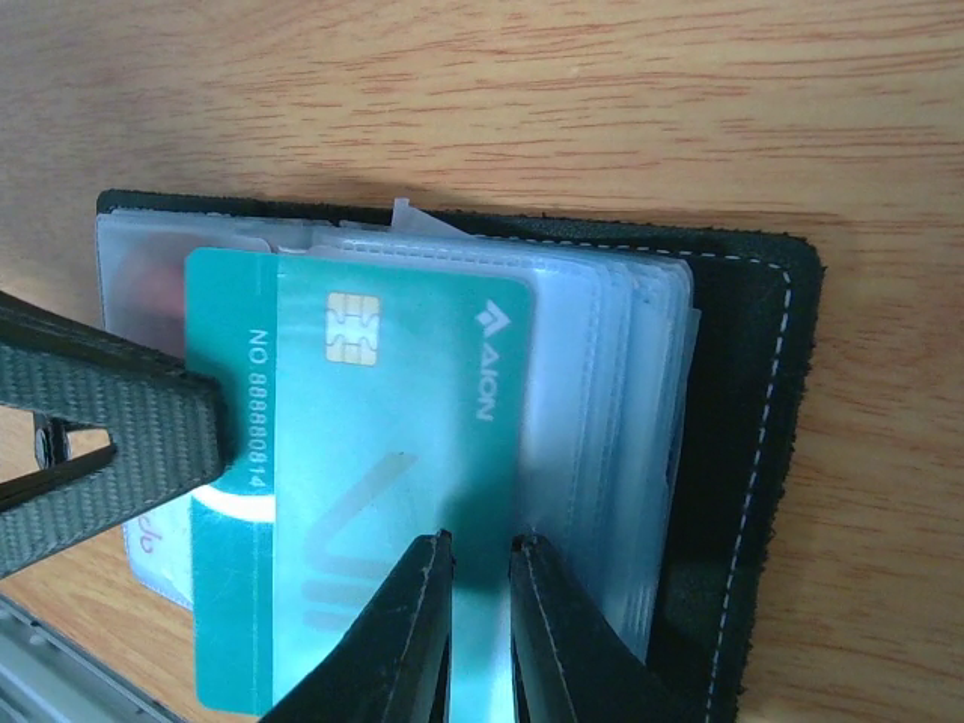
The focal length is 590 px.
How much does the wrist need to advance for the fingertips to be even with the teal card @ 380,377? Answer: 0.8 cm
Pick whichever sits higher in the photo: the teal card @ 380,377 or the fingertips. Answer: The teal card @ 380,377
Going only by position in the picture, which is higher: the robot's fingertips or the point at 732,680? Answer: The robot's fingertips
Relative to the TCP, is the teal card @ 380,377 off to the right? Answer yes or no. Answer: No
